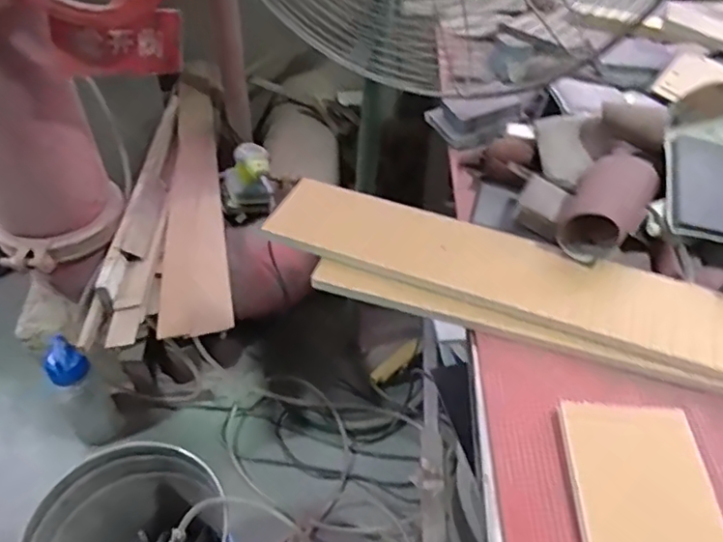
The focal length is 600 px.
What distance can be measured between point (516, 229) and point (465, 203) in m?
0.096

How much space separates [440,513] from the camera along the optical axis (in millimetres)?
1013

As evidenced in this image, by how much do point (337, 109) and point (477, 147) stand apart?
0.952 metres

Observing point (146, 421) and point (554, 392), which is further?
point (146, 421)

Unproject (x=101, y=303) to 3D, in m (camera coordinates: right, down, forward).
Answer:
(-0.451, 0.057, 1.039)

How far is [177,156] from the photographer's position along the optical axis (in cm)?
139.9

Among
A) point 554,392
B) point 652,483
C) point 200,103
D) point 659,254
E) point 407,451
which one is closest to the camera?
point 652,483

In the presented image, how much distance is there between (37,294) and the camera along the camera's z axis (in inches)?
49.56

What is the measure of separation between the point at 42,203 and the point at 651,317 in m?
1.060

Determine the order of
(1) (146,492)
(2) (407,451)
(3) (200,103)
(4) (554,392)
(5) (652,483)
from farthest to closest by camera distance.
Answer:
1. (3) (200,103)
2. (2) (407,451)
3. (1) (146,492)
4. (4) (554,392)
5. (5) (652,483)

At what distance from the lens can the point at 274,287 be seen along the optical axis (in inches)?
49.02

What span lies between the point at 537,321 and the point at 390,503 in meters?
0.742

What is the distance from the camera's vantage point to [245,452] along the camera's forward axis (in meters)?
1.285

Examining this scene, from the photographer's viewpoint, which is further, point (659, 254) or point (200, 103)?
point (200, 103)

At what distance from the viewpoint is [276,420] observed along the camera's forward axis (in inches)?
53.76

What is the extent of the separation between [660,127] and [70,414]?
131.3 cm

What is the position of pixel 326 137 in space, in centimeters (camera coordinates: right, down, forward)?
(-9.5, -35.6, 161.9)

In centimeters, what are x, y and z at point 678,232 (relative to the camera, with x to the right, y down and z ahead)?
(35.7, -4.3, 68.4)

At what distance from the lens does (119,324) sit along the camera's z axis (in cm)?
102.4

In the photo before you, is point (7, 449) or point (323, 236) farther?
point (7, 449)

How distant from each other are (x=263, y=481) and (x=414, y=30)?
3.027ft

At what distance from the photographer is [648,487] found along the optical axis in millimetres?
516

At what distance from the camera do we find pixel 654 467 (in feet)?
1.721
